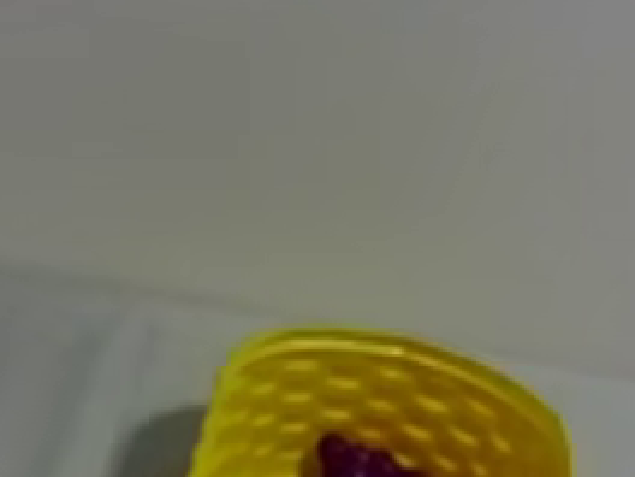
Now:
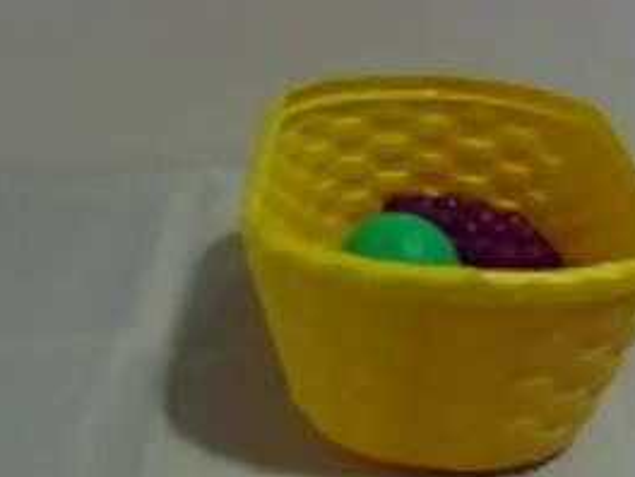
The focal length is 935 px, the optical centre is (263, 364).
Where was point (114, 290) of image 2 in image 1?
[37, 476]
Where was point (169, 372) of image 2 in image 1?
out of view
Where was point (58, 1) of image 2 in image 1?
[15, 102]
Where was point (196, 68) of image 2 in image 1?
[154, 200]
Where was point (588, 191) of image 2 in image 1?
out of view
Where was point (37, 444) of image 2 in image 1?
out of view
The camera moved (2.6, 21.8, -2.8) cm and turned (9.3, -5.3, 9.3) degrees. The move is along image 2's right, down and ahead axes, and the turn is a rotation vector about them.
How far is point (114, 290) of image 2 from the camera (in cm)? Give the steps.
Match in image 1: (37, 476)
Lens distortion: small
Without the rotation = (37, 476) rotated by (-9.3, 5.3, -9.3) degrees = (154, 660)
Shift in y = 660 − 290 = 370 px
Pixels from centre = 660 − 364 = 296 px
Depth = (focal length × move down − pixels from centre × move ahead) ÷ shift = (935 × 21.8 − 296 × (-2.8)) ÷ 370 = (20383 − (-828.8)) ÷ 370 = 21211.8 ÷ 370 = 57.3 cm
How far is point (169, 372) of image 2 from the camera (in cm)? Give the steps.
Match in image 1: out of view, so can't triangulate
Estimated depth ≈ 49.3 cm
